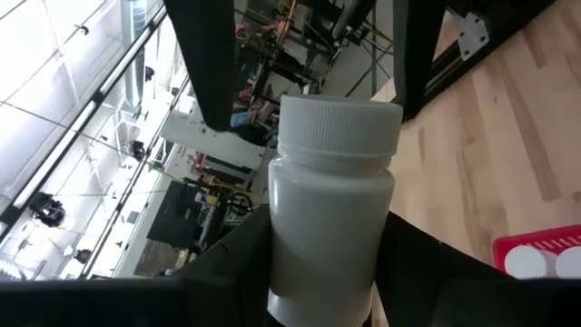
### What depth would a depth sensor at the camera report for point (43, 27)? Answer in metres. Format: JSON
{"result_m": 3.02}

### What depth would a depth sensor at the camera report for point (81, 41)? Answer in metres. Format: JSON
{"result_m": 3.57}

### What depth would a depth sensor at the camera report for point (147, 157)? Answer in metres. Format: JSON
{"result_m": 4.69}

### What depth would a depth sensor at the camera report for point (418, 180)? Answer in metres. Format: JSON
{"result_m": 0.58}

### What depth would a depth sensor at the camera report for point (81, 42)? Answer in metres. Format: JSON
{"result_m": 3.57}

